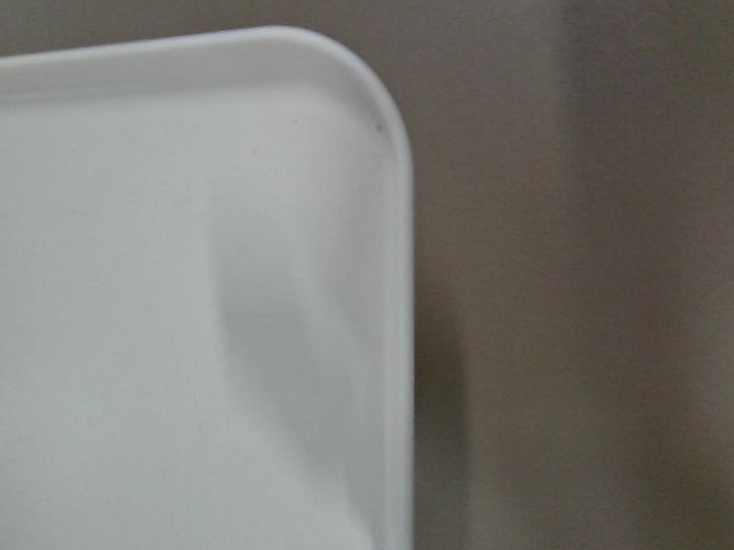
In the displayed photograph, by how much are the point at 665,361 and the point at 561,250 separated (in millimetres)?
63

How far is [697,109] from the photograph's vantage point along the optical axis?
0.232 meters

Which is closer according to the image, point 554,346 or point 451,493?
point 554,346

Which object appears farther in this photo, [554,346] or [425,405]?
[425,405]

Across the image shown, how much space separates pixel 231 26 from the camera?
288mm

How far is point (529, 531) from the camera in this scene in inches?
10.99

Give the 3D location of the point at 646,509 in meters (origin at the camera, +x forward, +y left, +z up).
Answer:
(0.261, -0.122, -0.103)

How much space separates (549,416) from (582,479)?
1.24 inches

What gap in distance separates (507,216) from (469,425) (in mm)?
100

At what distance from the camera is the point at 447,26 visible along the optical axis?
10.11 inches

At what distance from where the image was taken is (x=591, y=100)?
0.798 ft

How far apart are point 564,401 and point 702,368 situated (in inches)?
2.23

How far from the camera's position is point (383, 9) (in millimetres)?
264

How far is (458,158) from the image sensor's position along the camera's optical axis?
26.4 cm

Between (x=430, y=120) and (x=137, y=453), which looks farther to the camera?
(x=430, y=120)

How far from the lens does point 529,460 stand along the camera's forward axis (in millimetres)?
274

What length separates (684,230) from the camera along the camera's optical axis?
24.0cm

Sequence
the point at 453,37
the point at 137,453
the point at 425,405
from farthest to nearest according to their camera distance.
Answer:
1. the point at 425,405
2. the point at 453,37
3. the point at 137,453

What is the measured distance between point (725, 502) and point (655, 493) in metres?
0.027

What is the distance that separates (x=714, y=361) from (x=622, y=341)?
3.5 cm

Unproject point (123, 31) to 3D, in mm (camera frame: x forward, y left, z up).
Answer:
(308, 129, 129)

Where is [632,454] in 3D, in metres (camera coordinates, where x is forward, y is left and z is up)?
(0.260, -0.115, -0.078)

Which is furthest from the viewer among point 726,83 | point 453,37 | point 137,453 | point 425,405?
point 425,405
